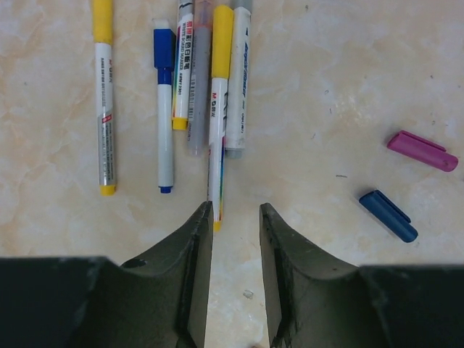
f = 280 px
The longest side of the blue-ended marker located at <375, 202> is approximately 0.04m.
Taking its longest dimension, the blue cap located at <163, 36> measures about 0.03m.
